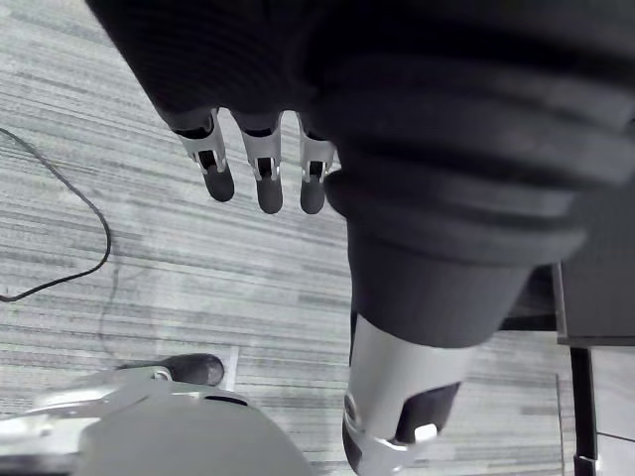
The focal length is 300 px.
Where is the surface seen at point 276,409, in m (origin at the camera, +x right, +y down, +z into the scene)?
(-0.102, 0.334, 0.614)

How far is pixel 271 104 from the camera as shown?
0.274ft

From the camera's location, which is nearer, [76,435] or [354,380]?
[354,380]

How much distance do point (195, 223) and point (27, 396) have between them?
399 mm

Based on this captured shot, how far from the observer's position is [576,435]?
90.3 cm

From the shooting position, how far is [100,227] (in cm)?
56.6

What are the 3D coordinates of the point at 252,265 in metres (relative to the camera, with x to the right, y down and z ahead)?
(-0.158, 0.040, 0.641)

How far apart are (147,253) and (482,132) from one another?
0.647 metres

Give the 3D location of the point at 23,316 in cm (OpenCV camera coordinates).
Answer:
(-51.7, 12.0, 50.4)

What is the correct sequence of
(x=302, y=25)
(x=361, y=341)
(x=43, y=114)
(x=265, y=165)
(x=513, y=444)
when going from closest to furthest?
(x=302, y=25), (x=361, y=341), (x=265, y=165), (x=43, y=114), (x=513, y=444)

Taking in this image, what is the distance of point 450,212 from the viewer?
57 mm

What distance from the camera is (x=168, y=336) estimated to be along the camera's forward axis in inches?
22.50

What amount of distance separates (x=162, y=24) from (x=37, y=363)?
68.1 cm

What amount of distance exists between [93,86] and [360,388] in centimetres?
77.1

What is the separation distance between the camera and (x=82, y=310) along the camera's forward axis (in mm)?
534

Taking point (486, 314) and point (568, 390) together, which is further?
point (568, 390)

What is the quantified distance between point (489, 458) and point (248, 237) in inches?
32.61

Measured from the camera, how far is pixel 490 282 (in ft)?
0.205

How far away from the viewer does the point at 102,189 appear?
56.9 centimetres

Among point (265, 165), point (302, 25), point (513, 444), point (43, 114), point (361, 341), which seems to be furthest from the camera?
point (513, 444)

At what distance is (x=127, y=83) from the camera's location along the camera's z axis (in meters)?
0.607

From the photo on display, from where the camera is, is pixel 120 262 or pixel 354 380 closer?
pixel 354 380

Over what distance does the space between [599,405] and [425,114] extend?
50.91 inches
